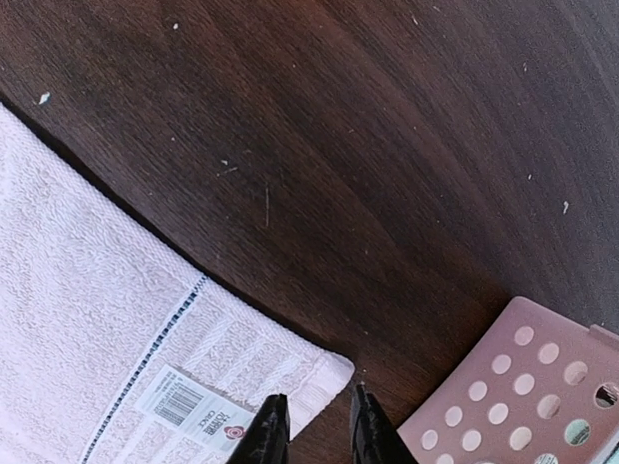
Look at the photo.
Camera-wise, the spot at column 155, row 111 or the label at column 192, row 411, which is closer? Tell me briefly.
The spot at column 155, row 111 is the nearer one.
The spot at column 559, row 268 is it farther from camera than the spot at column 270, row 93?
yes
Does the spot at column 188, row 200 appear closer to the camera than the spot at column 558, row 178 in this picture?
yes
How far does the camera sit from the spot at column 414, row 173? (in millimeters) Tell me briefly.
116mm from the camera.
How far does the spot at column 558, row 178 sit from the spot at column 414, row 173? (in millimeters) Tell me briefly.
Looks like 81mm.
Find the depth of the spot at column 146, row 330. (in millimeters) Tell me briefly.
Roughly 113mm from the viewpoint.
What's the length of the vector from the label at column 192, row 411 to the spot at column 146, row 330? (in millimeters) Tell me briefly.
They're about 42mm apart.
